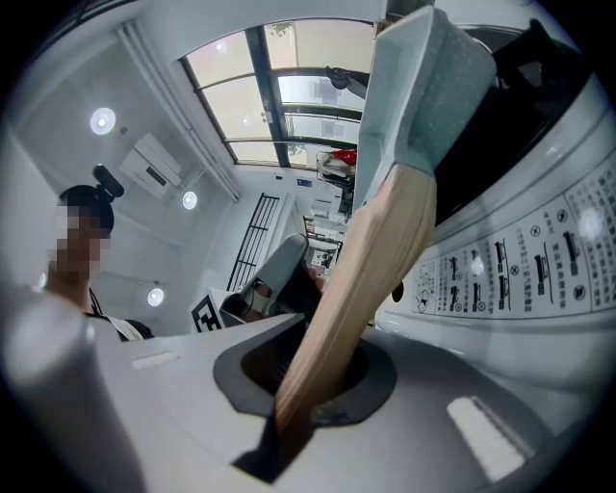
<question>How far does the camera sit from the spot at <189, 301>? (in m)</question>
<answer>4.433 meters</answer>
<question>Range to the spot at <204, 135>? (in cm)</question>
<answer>273.5 centimeters</answer>
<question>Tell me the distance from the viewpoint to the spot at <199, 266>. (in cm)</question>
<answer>453.5 centimeters</answer>
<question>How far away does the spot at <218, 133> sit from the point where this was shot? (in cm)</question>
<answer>304.5 centimeters</answer>
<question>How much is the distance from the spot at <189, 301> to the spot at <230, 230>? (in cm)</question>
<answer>329.2 centimeters</answer>
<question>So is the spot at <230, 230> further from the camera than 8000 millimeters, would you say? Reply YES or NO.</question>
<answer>NO</answer>
